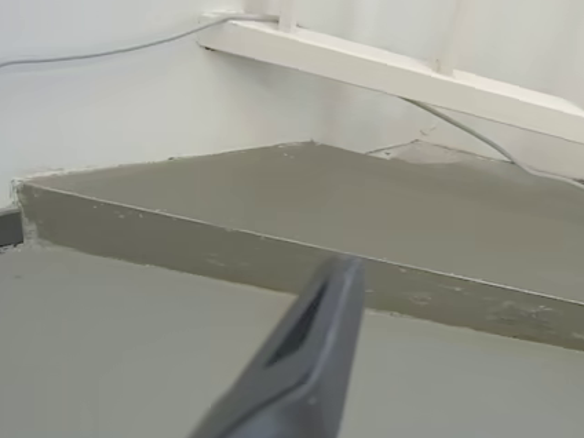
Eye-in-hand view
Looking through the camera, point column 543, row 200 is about 96.0 cm away.
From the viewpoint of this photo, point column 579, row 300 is 77.0 cm away.
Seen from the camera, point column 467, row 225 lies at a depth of 87.5 cm.
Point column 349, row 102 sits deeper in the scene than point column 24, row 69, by 25.1 cm.
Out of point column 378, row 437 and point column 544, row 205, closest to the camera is point column 378, row 437.
